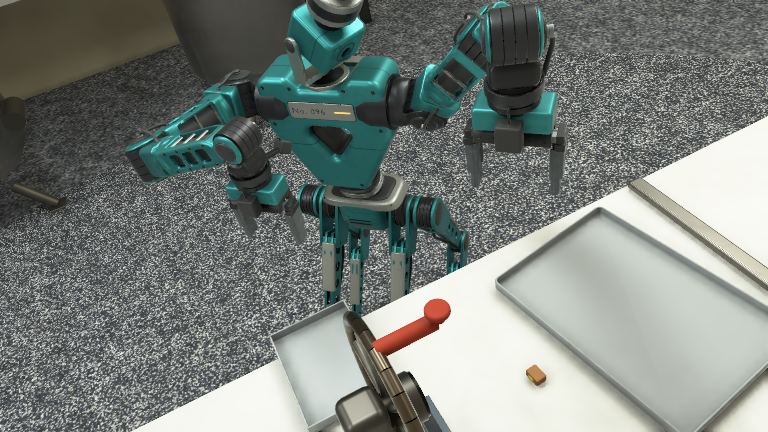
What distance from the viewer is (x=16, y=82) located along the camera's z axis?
398.0cm

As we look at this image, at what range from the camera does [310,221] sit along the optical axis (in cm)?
268.4

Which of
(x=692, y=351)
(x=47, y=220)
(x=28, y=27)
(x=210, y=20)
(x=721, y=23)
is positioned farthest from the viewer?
(x=28, y=27)

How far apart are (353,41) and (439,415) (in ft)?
2.338

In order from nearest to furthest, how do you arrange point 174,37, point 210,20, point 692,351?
point 692,351 → point 210,20 → point 174,37

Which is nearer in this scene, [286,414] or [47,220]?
[286,414]

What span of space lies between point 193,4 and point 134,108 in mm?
1308

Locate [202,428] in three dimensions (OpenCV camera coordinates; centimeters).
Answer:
(-32.1, 37.6, 105.7)

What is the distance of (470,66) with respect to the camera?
3.248ft

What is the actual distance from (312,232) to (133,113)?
5.754ft

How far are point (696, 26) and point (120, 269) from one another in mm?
3250

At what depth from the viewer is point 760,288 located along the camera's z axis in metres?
1.073

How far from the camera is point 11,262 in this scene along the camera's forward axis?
2.828 m

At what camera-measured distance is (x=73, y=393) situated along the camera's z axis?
7.269ft

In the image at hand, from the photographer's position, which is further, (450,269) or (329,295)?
(450,269)

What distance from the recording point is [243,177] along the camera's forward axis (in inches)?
38.32

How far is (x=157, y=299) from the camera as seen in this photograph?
2.492 metres

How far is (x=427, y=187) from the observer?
271.8cm

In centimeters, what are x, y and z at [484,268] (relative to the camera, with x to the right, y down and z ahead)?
(20.4, 10.7, 121.3)

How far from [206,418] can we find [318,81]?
0.698 m

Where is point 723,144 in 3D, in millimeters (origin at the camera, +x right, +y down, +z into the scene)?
(772, -163, 1359)

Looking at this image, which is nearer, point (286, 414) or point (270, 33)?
point (286, 414)

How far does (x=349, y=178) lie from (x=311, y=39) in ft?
1.195
